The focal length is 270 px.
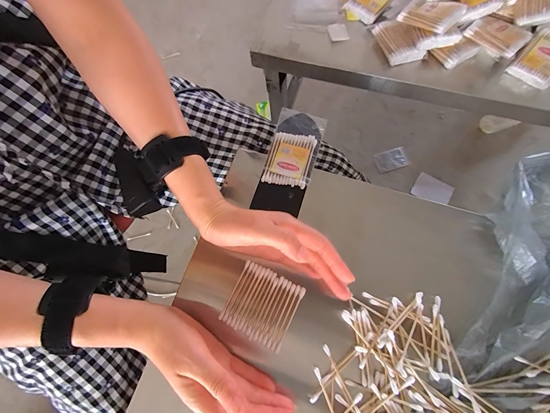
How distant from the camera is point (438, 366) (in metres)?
0.269

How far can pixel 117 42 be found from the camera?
0.247m

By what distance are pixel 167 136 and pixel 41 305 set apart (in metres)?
0.177

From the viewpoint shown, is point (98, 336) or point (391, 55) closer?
point (98, 336)

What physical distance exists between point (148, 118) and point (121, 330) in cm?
19.2

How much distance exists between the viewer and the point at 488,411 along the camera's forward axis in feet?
0.811

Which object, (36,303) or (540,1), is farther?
(540,1)

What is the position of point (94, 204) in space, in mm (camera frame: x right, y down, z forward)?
(-214, -2, 320)

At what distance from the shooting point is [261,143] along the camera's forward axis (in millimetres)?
379

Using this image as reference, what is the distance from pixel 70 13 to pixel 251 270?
0.283m

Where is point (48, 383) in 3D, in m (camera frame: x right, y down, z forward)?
(-0.272, 0.212, 0.323)

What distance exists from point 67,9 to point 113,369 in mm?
397

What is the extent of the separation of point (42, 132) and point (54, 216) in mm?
90

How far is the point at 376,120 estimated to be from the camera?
37.22 inches

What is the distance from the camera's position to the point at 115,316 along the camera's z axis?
0.236m

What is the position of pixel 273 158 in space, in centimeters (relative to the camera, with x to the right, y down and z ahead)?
(-0.1, -6.2, 34.8)

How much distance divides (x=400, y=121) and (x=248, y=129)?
76.7 cm

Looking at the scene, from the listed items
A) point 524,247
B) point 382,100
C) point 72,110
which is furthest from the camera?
point 382,100

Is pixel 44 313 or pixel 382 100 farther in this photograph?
pixel 382 100

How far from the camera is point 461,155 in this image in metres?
0.863

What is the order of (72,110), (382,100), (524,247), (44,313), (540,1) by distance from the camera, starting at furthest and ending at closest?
(382,100)
(540,1)
(72,110)
(524,247)
(44,313)

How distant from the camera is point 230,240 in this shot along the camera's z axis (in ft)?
0.796

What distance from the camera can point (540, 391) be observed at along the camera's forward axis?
0.245 m
